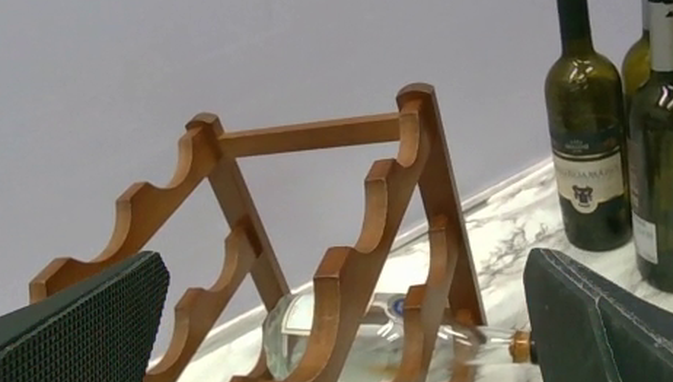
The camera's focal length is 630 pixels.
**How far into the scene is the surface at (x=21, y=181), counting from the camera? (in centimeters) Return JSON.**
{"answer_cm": 61.4}

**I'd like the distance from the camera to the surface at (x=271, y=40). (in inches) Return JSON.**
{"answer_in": 25.9}

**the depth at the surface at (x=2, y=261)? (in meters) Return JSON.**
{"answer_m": 0.635}

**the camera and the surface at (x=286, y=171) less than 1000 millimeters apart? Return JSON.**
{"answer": true}

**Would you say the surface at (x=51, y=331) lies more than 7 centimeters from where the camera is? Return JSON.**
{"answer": true}

